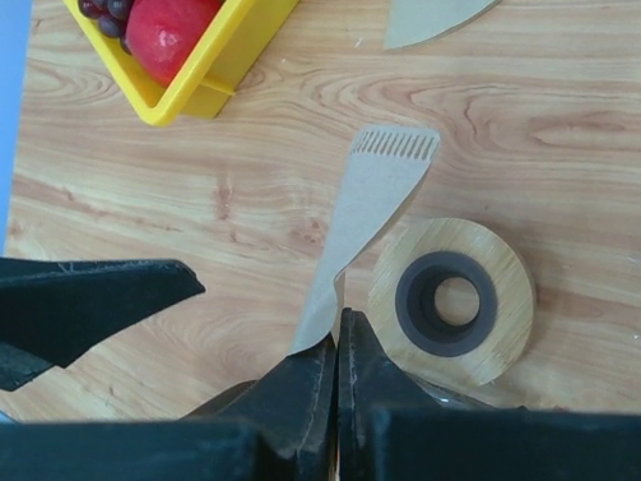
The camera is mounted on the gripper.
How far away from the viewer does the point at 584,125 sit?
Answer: Roughly 29.7 cm.
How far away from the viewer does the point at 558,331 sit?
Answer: Roughly 30.1 cm.
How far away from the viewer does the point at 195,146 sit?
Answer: Roughly 46.2 cm.
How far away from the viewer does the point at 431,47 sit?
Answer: Roughly 34.8 cm.
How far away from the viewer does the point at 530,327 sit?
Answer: Roughly 28.8 cm.
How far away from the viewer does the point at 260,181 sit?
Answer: Roughly 42.3 cm.
